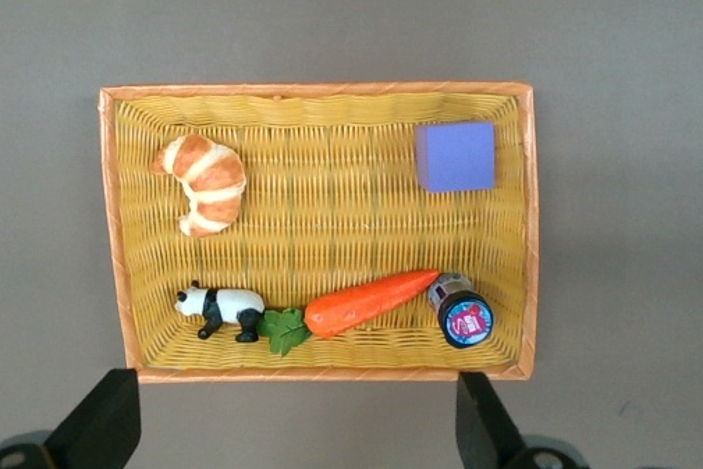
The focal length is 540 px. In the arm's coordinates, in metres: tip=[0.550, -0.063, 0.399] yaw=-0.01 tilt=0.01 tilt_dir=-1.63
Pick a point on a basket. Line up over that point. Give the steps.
Basket: at (337, 215)
Going straight down, the gripper lands at: (322, 221)
Offset right in the picture ≈ 0.016 m
Offset up in the picture ≈ 0.007 m
Picture right, in the arm's axes = (cos(yaw), sin(yaw)) = (cos(-0.01), sin(-0.01)) = (1.000, -0.010)
Picture up, in the arm's axes = (-sin(yaw), cos(yaw)) = (0.010, 1.000)
Move = offset right · picture right + offset up · picture up = 0.016 · (1.000, -0.010) + 0.007 · (0.010, 1.000) = (0.016, 0.007) m
Goal = tip + move = (0.550, -0.063) + (0.016, 0.007) = (0.566, -0.056) m
Distance to move = √(0.016² + 0.007²) = 0.017 m
Lined up before the move (within 0.02 m)? 0.017 < 0.02, so yes
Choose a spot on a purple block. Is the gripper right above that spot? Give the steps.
Purple block: at (455, 152)
Going straight down, the gripper lands at: (322, 221)
Offset right in the picture ≈ 0.123 m
Offset up in the picture ≈ 0.070 m
Picture right, in the arm's axes = (cos(yaw), sin(yaw)) = (cos(-0.01), sin(-0.01)) = (1.000, -0.010)
Picture up, in the arm's axes = (-sin(yaw), cos(yaw)) = (0.010, 1.000)
Move = offset right · picture right + offset up · picture up = 0.123 · (1.000, -0.010) + 0.070 · (0.010, 1.000) = (0.124, 0.069) m
Goal = tip + move = (0.550, -0.063) + (0.124, 0.069) = (0.674, 0.006) m
Distance to move = √(0.124² + 0.069²) = 0.142 m
Lined up (within 0.02 m)? 0.142 ≥ 0.02, so no
